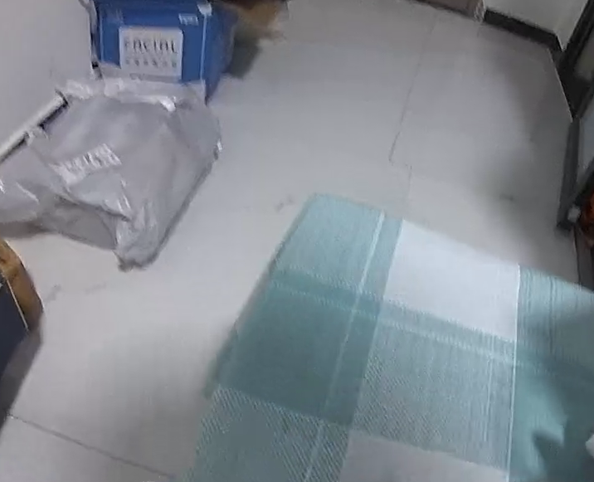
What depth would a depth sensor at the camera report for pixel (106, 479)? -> Around 0.563 m.
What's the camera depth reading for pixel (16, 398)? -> Maybe 0.622 m.
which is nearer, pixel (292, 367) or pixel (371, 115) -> Pixel (292, 367) is closest.
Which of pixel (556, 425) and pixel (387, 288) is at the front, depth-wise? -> Pixel (556, 425), it seems.
